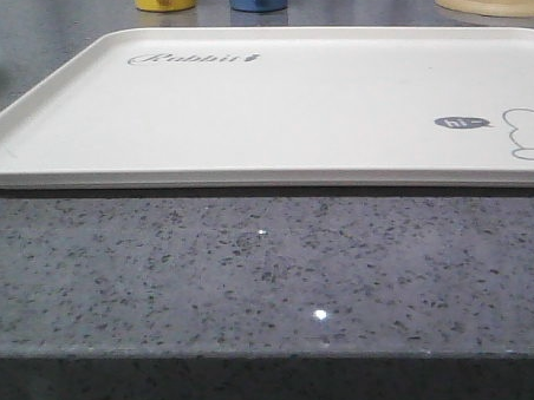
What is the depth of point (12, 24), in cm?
79.4
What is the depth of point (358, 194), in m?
0.273
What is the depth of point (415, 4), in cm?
79.6
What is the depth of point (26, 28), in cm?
79.7
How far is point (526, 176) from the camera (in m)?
0.264
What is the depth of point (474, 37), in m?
0.502
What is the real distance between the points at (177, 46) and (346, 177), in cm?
28.9
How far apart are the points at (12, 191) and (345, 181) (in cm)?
15.5
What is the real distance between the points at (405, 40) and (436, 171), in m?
0.261
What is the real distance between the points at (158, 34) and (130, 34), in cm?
2.4
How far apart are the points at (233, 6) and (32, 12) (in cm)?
33.1
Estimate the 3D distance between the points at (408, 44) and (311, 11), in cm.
30.9
